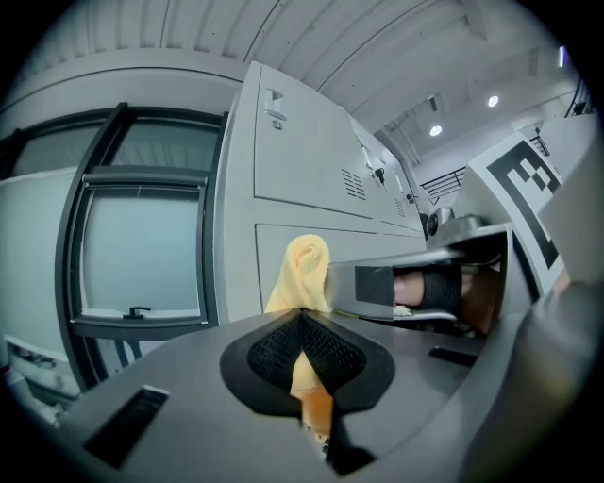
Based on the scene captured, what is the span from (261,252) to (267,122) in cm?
20.7

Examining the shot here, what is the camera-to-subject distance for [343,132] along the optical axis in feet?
1.121

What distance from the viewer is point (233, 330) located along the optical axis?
68mm

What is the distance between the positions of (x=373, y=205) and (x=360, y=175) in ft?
0.256

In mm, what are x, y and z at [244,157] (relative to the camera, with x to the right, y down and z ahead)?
(-68, -100, 154)

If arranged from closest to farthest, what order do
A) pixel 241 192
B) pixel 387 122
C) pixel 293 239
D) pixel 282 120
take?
pixel 241 192, pixel 293 239, pixel 282 120, pixel 387 122

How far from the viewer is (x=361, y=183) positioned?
308mm

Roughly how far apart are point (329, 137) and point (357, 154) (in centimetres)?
10.8

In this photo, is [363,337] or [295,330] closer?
[363,337]

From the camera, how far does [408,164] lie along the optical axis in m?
4.329

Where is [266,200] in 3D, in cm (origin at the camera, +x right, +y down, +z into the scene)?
(-4.0, -4.4, 15.8)

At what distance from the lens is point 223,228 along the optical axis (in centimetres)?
12.6

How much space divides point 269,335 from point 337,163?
302 mm

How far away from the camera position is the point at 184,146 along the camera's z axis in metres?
0.830

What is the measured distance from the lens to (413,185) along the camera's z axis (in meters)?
4.229

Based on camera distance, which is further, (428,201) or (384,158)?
(428,201)

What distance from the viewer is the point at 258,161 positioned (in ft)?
0.535

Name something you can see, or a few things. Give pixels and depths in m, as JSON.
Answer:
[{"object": "soft yellow cloth", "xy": [303, 268], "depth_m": 0.098}]
